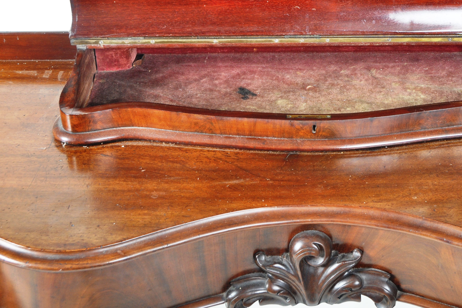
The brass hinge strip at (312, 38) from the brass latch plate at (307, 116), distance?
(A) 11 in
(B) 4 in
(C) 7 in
(B) 4 in
